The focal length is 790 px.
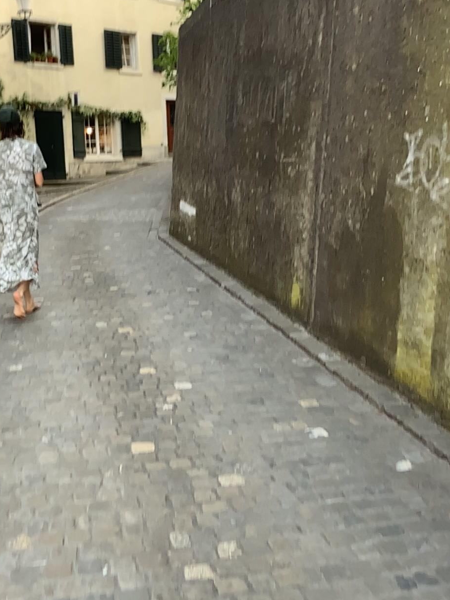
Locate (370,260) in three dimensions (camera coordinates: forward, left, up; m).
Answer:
(4.67, -0.85, 0.23)

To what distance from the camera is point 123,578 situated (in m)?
2.63

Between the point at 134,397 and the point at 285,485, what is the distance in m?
1.27

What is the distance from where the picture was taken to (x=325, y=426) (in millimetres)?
3945

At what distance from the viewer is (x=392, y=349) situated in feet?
14.4

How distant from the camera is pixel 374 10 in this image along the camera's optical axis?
4623 mm

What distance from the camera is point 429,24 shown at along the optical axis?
13.1 ft

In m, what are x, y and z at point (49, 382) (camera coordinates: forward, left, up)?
(4.52, 1.01, -0.47)

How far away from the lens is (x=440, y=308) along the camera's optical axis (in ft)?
12.7

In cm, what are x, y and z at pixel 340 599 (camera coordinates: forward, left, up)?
(255, -36, -93)

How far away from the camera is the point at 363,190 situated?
4.77 meters

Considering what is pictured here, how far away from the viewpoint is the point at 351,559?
9.10 ft

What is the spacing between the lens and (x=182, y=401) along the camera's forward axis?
169 inches
